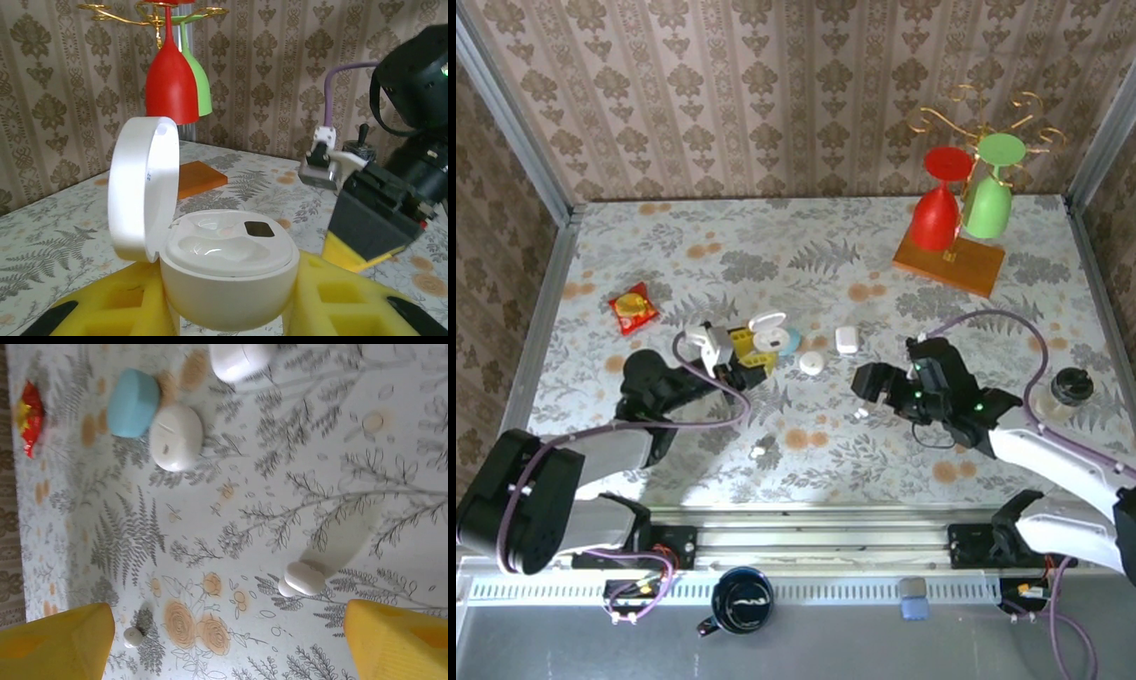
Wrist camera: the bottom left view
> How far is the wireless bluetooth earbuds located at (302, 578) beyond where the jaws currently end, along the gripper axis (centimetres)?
Roughly 4.2 centimetres.
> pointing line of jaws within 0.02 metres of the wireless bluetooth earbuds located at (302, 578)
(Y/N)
N
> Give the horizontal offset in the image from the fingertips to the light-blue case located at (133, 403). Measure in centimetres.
Just about 7.4 centimetres left.
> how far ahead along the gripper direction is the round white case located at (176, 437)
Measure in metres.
About 0.125 metres along the axis.
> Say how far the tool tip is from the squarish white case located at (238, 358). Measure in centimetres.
Looks like 13.8 centimetres.
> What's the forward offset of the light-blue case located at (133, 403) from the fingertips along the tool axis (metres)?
0.166 metres along the approach axis.
